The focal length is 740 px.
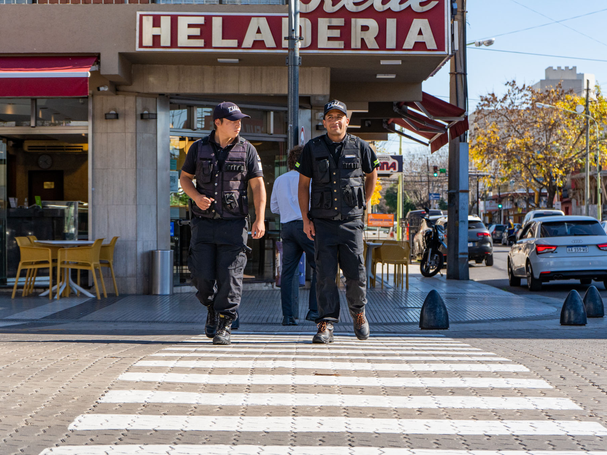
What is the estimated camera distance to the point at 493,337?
7751 mm

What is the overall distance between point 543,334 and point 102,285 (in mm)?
6958

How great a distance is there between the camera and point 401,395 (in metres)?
4.45

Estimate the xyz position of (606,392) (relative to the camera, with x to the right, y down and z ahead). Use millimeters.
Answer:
(1909, 1038, 4721)

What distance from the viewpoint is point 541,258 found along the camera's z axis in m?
14.9

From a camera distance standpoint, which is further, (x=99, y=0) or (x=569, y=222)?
(x=569, y=222)

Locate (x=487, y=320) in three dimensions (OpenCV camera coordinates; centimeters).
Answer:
(239, 121, 969)

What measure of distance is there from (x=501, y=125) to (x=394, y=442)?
45.1m

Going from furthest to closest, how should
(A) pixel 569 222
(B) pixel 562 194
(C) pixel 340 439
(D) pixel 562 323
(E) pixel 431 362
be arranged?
(B) pixel 562 194, (A) pixel 569 222, (D) pixel 562 323, (E) pixel 431 362, (C) pixel 340 439

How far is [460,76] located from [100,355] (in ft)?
44.0

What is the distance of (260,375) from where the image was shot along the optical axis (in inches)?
195

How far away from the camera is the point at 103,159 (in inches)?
489

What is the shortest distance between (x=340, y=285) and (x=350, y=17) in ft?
18.2

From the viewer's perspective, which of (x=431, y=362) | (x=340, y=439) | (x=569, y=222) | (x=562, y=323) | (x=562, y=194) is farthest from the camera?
(x=562, y=194)

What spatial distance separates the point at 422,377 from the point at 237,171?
7.82 ft

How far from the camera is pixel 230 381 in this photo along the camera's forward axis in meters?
4.77

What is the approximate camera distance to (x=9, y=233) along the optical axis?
12.7 metres

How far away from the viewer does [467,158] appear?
17452 millimetres

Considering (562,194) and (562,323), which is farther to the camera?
(562,194)

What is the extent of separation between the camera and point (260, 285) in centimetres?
1363

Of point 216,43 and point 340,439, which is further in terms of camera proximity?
point 216,43

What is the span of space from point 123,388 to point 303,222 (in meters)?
3.34

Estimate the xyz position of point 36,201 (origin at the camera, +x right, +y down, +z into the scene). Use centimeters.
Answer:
(-469, -45, 1297)
